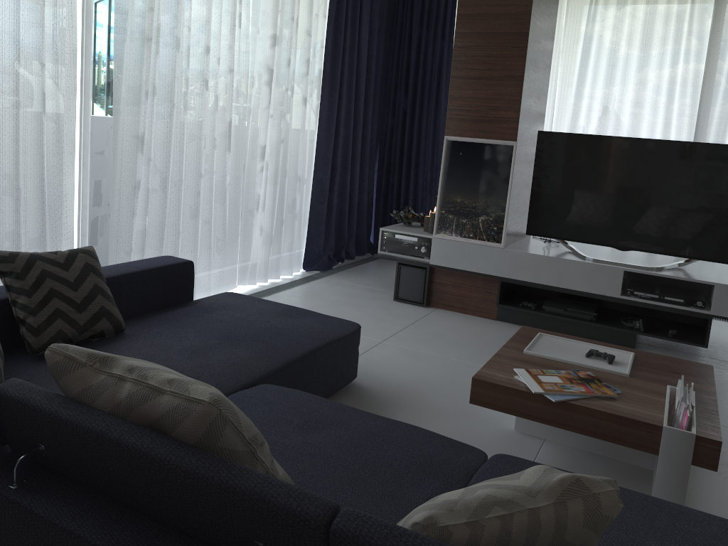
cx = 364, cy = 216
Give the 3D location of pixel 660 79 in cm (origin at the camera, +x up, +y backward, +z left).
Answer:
(109, -500, -236)

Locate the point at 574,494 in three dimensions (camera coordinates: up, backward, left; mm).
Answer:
(-463, -1047, -350)

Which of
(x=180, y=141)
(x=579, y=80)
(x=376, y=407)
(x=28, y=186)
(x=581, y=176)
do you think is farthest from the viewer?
(x=579, y=80)

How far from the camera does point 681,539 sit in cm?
145

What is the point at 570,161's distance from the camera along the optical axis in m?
4.08

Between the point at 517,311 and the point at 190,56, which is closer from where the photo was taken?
the point at 190,56

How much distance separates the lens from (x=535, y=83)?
14.2 feet

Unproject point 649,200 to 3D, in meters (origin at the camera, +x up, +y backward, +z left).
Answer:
(0.10, -3.89, -1.77)

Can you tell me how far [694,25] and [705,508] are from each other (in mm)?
3946

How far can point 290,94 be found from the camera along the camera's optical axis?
15.3ft

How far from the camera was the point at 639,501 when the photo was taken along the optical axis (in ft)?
5.31

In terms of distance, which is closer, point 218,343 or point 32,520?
point 32,520

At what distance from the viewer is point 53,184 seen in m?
3.09

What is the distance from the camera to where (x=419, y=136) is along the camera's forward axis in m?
5.91

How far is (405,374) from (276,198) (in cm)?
194

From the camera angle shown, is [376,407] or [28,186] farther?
[28,186]

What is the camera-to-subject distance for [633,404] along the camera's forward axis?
2163mm

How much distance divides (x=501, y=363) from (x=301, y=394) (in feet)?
2.69

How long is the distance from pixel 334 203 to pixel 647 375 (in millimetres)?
3354

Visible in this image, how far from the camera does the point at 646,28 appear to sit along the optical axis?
499 cm

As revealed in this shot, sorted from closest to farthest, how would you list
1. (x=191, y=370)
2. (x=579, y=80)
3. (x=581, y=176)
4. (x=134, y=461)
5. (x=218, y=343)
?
(x=134, y=461), (x=191, y=370), (x=218, y=343), (x=581, y=176), (x=579, y=80)

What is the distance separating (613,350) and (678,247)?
146 cm

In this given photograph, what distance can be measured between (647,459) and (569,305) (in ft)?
5.52
